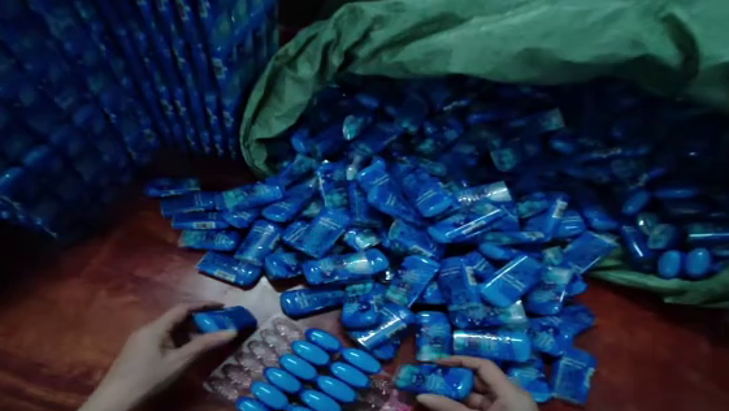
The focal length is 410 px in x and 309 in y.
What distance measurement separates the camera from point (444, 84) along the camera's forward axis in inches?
23.01

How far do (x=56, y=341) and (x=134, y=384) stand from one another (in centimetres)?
18.2

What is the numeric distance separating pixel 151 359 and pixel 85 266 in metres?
0.231

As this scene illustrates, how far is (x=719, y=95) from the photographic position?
38.5 centimetres

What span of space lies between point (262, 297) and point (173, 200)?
0.199 m

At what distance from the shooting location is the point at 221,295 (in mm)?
422

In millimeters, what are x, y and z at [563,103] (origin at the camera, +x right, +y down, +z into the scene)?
(242, -161, 605)

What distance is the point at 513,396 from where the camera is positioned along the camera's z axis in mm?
312

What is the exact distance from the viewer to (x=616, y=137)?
1.791 ft

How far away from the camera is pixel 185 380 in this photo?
0.354 meters

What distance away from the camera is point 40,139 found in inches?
14.12

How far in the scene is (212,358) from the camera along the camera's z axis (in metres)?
0.367

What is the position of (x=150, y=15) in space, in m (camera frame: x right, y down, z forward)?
(-0.186, -0.212, 0.372)

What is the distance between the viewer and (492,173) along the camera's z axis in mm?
537

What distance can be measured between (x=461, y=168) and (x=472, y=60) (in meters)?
0.156

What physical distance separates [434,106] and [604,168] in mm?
220

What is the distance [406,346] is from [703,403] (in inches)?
12.08

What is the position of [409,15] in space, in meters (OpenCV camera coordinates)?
(0.033, -0.207, 0.404)
